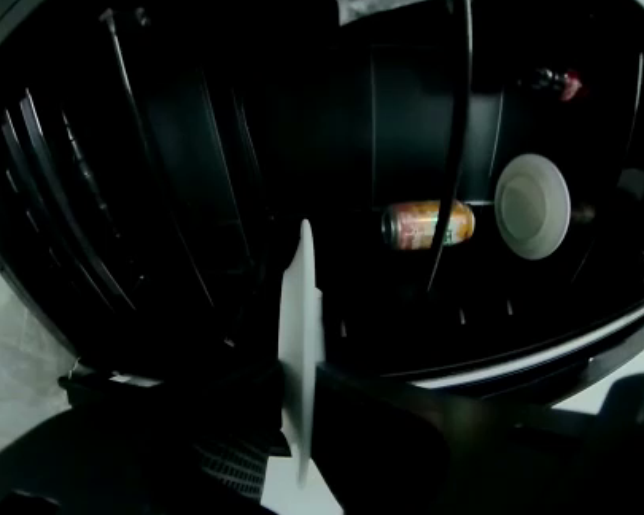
**Question:** what is distance of pixel (334,112) to the camera
I need it in centimetres. Answer in a sentence.
**Answer:** It's 31.5 cm away.

**Question:** Do you think pixel (207,178) or pixel (390,120) is closer to the camera? Tell me briefly.
**Answer:** Closer: pixel (207,178)

**Question:** More than 16 cm between the camera and the can at (425,226)?
**Answer:** yes

**Question:** How far off is pixel (476,186) from whoever took this picture in centimetres? Tell me briefly.
**Answer:** 37.9 cm from the camera.

**Question:** How far does the camera sit from pixel (487,205) in centimetres? Answer in a sentence.
**Answer:** I'd say 40.2 cm.

**Question:** Quick one: depth of pixel (473,120) in centimetres? Answer in a sentence.
**Answer:** Pixel (473,120) sits about 31.6 cm away.

**Question:** Where along the depth axis is pixel (479,188), counting from the camera in centimetres? Tell me briefly.
**Answer:** 38.0 cm.

**Question:** Give the 3D distance separating pixel (479,188) and the can at (425,226). I need it in centimetres. Tell me briefly.
**Answer:** Straight line: 18.4 cm.

